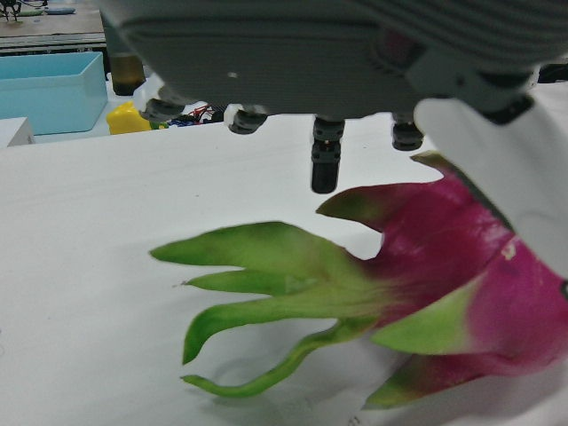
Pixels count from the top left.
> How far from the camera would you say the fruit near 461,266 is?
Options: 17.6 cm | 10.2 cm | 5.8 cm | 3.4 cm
17.6 cm
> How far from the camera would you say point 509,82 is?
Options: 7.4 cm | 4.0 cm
7.4 cm
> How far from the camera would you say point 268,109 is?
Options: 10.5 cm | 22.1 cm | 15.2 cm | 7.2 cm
10.5 cm
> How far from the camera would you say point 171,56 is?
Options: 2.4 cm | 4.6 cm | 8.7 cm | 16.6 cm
8.7 cm
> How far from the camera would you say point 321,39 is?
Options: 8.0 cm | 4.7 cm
8.0 cm
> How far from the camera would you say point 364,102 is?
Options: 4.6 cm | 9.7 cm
9.7 cm
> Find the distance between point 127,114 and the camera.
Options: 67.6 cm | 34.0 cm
67.6 cm
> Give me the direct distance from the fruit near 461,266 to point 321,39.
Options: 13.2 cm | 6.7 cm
13.2 cm
